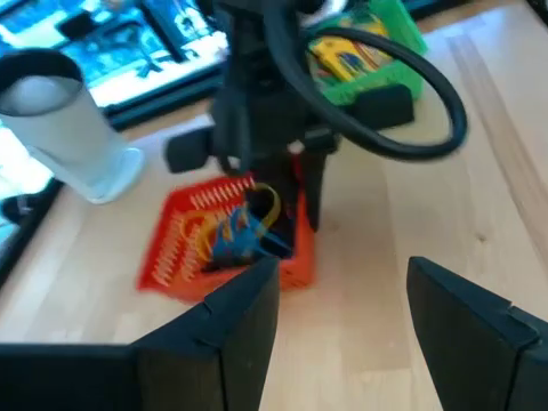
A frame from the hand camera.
how far is the hand from the red basket seen at x=171, y=275 at the finger tips
Options: 5 centimetres | 26 centimetres | 8 centimetres | 15 centimetres
26 centimetres
How much up or down, in tool terms, separates the jaws' aim from the green basket seen at x=394, y=73?
Options: 6 centimetres down | 6 centimetres up
6 centimetres up
how far ahead along the gripper direction is the green basket seen at x=394, y=73
Options: 62 centimetres | 29 centimetres
29 centimetres
How far must I translate sideways so my jaws align with the green basket seen at x=394, y=73?
Options: 7 centimetres to the left | 7 centimetres to the right
7 centimetres to the right
